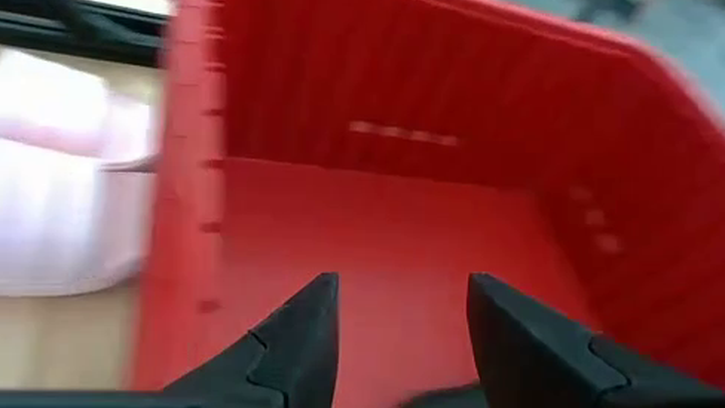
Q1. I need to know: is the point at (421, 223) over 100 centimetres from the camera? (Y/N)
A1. N.

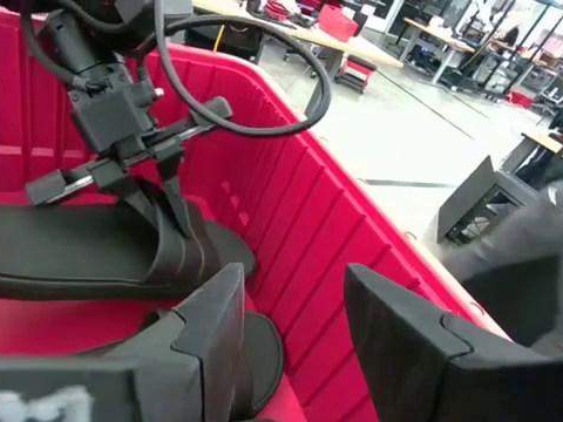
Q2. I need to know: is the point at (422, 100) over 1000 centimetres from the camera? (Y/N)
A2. N.

